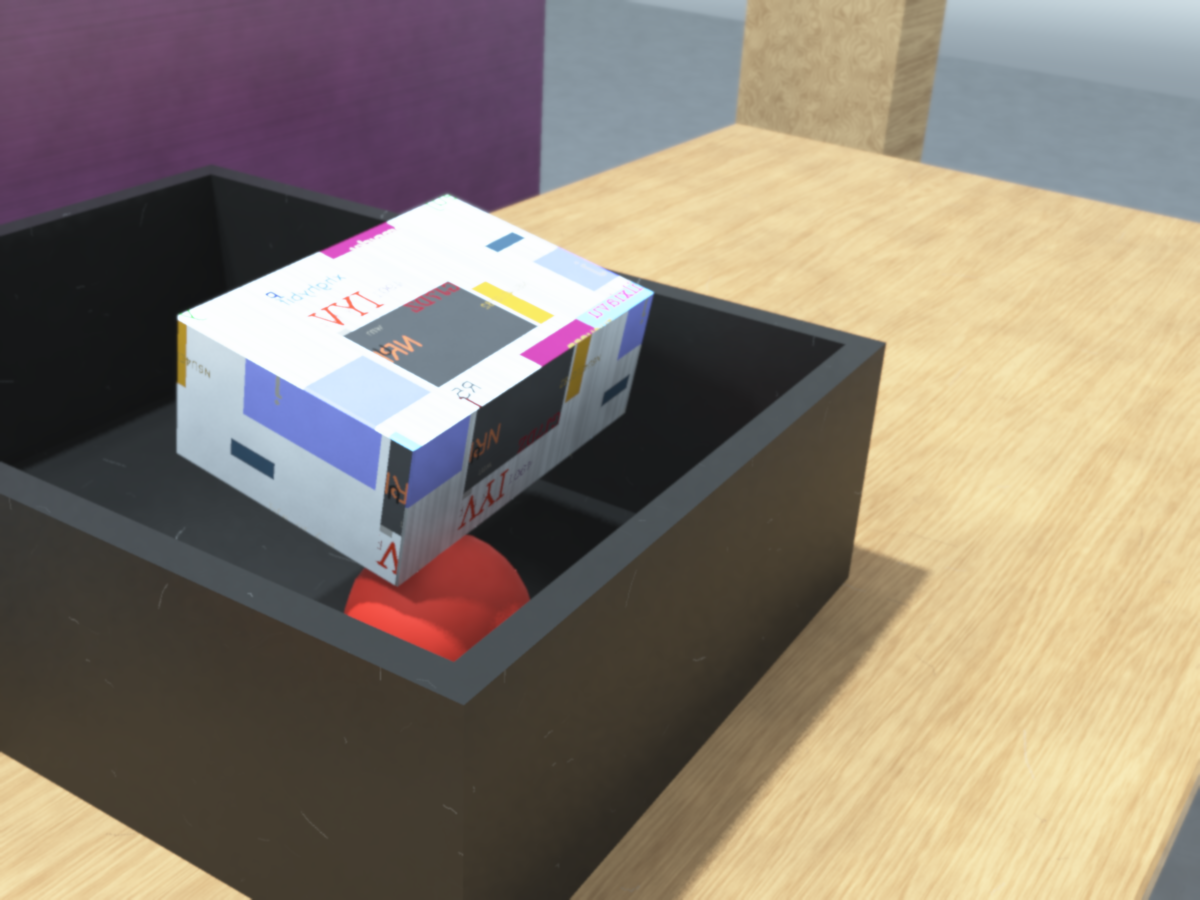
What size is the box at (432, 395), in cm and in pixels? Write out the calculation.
Physical size ≈ 12.3 cm
Opposite edges: (322, 251), (511, 498)
Apparent size = √((511 - 322)² + (498 - 251)²) = 311 px
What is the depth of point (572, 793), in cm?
43.0
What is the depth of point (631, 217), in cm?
109.5
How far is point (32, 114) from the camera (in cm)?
100.9
